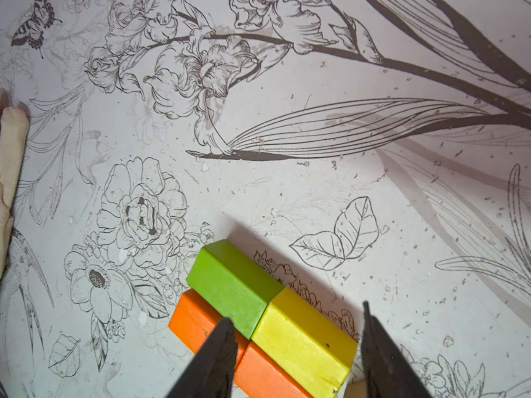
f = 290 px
Prompt: Which way does the green brick at 226,277 slide in the picture if it's pulled toward the yellow brick at 313,350, right or left?
Response: right

Prompt: Suppose the camera faces due south. Is the yellow brick at 313,350 on the west or east side of the green brick at 226,277?
Response: west

